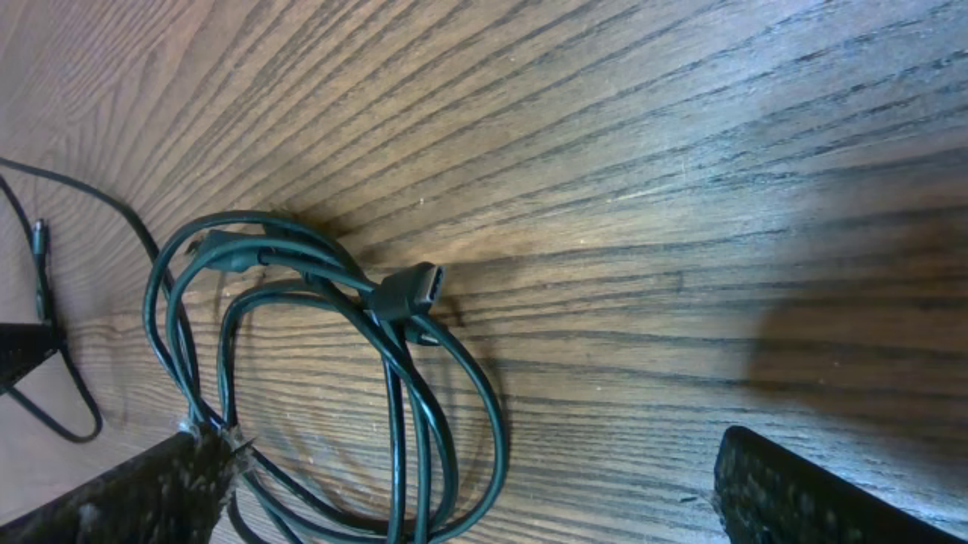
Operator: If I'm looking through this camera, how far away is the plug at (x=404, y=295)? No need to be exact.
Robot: ~13 centimeters
